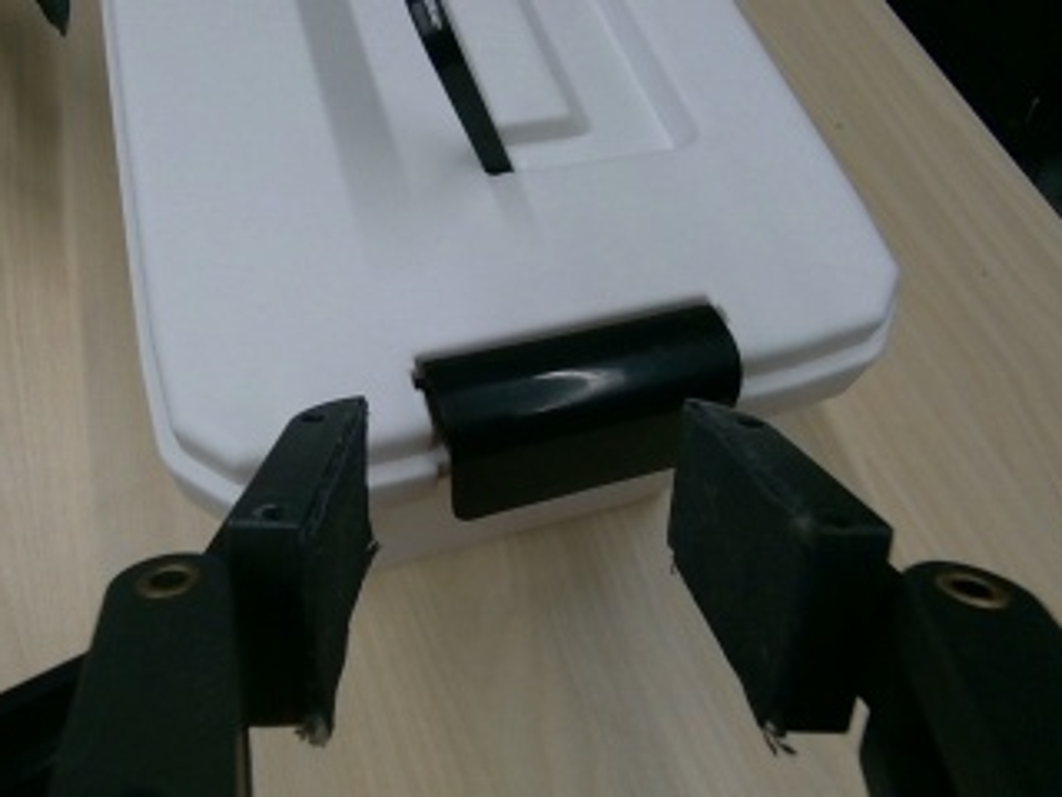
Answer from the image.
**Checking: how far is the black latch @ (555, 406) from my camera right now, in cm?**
15.1 centimeters.

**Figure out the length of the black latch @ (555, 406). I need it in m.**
Looks like 0.067 meters.

